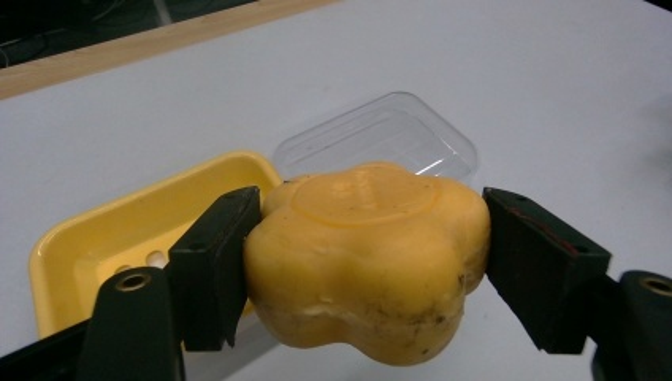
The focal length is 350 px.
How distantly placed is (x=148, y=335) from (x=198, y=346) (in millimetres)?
22

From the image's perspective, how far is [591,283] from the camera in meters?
0.068

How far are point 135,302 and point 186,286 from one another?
0.010 metres

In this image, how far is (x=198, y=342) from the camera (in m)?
0.072

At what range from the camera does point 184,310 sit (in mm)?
70

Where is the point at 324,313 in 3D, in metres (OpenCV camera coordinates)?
(-0.003, 0.028, 0.079)

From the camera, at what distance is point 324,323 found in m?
0.080

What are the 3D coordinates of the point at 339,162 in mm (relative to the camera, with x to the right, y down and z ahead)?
(4, -28, 347)

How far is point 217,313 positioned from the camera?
0.230ft

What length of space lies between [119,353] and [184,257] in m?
0.021

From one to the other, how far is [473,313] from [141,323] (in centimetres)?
26.0

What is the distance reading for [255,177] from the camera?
0.311 metres

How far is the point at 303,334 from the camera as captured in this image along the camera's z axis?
0.083 meters

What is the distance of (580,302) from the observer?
70 mm

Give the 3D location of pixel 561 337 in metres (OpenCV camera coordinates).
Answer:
(0.048, 0.031, 0.072)

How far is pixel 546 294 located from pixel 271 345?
0.219 metres

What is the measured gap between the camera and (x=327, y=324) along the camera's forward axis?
0.081 meters
